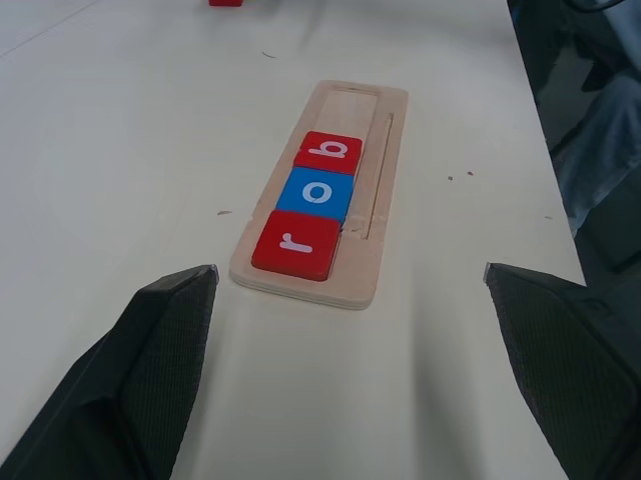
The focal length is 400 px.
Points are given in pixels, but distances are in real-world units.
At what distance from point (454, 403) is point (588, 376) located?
0.08 m

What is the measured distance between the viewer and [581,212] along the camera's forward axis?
96.8cm

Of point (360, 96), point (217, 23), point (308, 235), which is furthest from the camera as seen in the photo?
point (217, 23)

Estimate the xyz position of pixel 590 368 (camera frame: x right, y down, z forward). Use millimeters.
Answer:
(45, 21, 66)

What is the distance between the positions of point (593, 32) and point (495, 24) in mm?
747

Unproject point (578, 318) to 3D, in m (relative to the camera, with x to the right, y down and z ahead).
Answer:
(0.046, 0.014, 0.069)

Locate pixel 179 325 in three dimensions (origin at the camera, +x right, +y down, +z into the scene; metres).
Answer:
(-0.028, 0.017, 0.078)

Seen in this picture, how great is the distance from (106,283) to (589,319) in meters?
0.17

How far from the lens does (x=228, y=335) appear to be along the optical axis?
0.508 feet

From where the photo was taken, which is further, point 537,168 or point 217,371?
point 537,168

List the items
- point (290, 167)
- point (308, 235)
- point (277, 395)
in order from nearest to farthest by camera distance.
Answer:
point (277, 395), point (308, 235), point (290, 167)

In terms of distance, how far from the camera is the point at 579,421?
6.8 centimetres

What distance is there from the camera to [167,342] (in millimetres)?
72

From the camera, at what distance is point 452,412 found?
138 millimetres

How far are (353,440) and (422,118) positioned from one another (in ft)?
0.67

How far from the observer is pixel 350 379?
145 millimetres

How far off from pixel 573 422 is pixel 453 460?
7.0 cm

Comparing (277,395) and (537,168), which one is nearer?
(277,395)

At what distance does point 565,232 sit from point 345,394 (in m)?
0.14

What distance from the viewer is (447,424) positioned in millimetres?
135

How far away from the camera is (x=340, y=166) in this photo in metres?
0.21

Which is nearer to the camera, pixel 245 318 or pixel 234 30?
pixel 245 318

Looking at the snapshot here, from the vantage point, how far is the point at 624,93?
2.619 ft
